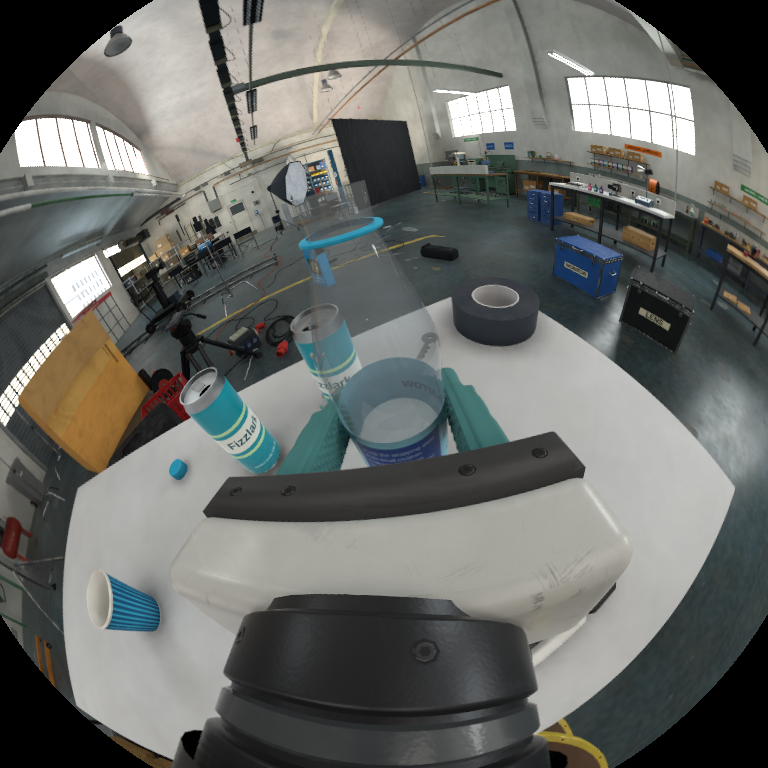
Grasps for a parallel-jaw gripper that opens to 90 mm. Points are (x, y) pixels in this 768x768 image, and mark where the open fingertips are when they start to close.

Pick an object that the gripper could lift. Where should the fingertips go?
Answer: [[190, 429], [238, 380]]

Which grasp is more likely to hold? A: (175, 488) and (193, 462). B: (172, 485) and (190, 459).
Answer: B

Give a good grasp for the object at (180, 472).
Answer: [[172, 483], [188, 458]]

